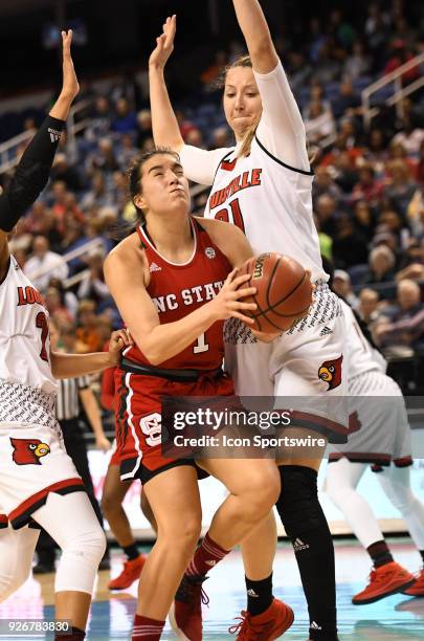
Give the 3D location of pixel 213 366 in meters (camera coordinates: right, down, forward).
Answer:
(0.00, 0.18, 8.66)

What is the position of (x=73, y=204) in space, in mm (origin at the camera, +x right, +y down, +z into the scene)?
(-2033, -1701, 31719)

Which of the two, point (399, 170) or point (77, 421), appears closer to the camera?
point (77, 421)

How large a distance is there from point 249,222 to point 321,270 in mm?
363

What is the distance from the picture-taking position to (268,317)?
7.89 meters

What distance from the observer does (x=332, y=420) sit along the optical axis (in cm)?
883

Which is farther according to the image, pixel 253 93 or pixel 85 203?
pixel 85 203

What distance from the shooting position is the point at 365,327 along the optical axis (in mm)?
13352

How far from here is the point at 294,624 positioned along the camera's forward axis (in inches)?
415

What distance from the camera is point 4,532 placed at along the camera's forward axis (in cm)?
877

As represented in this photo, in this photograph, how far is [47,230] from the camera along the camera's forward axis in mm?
30875

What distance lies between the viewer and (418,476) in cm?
1592

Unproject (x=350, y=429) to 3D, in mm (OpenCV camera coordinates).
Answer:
(824, 652, 12852)

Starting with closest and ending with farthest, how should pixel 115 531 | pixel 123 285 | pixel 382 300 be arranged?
pixel 123 285 < pixel 115 531 < pixel 382 300

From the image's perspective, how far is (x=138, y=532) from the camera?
59.4ft

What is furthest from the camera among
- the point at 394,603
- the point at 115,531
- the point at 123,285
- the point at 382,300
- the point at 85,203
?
the point at 85,203

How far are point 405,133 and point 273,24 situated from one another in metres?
13.0

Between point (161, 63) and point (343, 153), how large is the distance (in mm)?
16370

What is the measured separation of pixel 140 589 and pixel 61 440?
2.85 ft

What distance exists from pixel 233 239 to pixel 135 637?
1.67 meters

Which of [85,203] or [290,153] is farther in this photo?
[85,203]

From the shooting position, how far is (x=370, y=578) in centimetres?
1222

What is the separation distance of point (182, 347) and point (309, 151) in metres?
2.04
